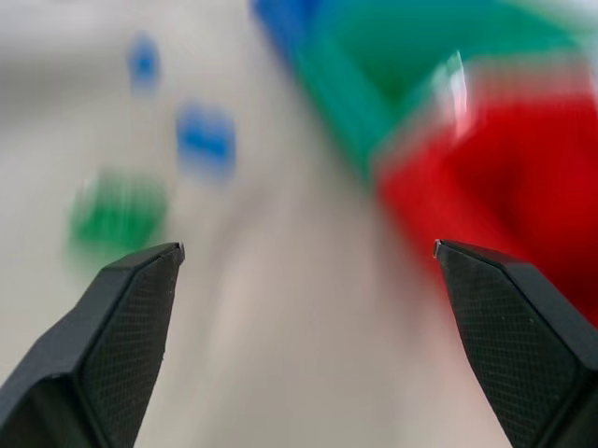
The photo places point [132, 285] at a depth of 7.0 cm.
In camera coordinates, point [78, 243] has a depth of 17.2 cm.
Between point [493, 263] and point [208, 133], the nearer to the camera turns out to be point [493, 263].
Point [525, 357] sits 6.5 cm from the camera.
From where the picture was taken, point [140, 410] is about 7.2 cm away.
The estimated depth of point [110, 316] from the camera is 6.2 cm.
